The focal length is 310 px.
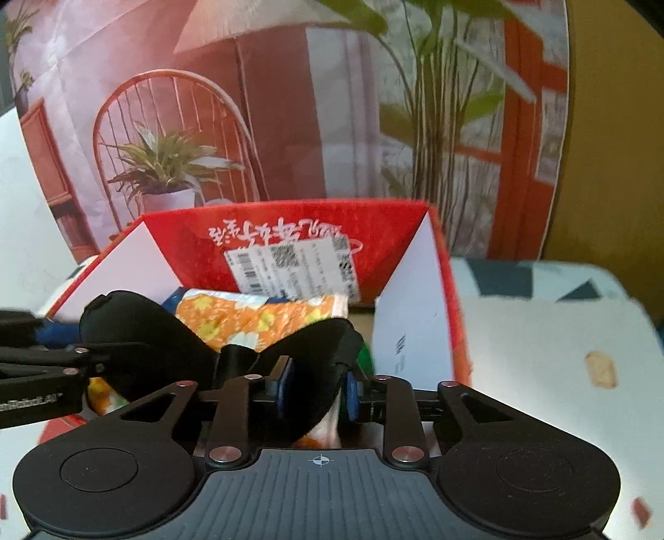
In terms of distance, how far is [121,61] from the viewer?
0.388m

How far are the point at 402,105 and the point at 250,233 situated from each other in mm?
308

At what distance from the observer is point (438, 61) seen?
0.333 meters

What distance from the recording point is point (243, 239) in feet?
1.023

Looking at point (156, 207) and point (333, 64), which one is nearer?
point (333, 64)

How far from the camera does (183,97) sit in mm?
442

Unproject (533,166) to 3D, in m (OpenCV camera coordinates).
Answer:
(0.348, -0.201, 0.387)

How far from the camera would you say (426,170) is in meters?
0.454

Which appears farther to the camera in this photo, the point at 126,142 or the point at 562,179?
the point at 126,142

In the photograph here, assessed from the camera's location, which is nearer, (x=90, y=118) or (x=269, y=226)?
(x=269, y=226)

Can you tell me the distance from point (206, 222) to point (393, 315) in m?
0.210

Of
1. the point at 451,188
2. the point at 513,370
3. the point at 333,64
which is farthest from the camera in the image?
the point at 451,188

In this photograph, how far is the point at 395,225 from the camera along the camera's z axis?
0.885ft

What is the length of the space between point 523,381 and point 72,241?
3.762 feet

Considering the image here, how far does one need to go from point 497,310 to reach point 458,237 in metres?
0.223

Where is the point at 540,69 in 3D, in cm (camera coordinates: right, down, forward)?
(32.8, -32.8, 28.1)

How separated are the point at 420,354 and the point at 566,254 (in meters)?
0.500

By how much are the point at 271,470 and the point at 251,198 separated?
566mm

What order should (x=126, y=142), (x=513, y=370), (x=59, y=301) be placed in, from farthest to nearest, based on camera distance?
(x=126, y=142), (x=513, y=370), (x=59, y=301)

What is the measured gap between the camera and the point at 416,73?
35.6 cm

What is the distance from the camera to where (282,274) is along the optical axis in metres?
0.333

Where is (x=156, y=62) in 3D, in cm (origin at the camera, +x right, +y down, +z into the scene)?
(-29.8, -41.6, 39.4)

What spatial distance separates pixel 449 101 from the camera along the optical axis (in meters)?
0.371
